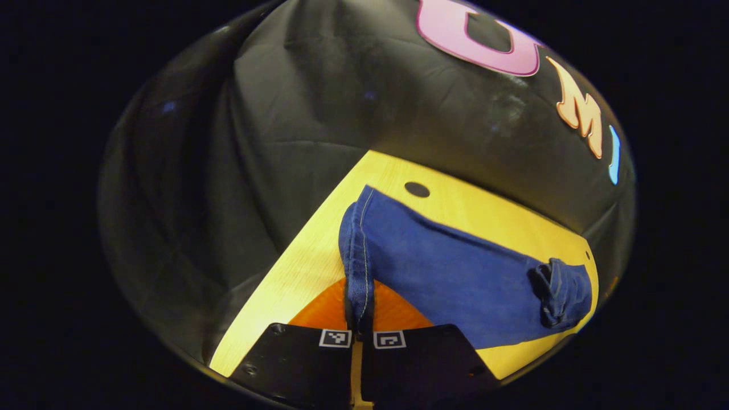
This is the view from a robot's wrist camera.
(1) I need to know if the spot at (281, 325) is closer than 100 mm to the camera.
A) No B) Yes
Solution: B
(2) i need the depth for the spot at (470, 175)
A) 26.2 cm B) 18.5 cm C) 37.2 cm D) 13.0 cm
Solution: C
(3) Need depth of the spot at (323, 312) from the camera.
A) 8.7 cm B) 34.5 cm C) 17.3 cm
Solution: A
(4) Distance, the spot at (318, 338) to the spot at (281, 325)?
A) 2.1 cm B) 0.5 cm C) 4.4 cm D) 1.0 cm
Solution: A
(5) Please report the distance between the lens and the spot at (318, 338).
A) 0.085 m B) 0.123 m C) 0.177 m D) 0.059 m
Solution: D
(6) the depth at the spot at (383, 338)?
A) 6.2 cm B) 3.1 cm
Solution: A
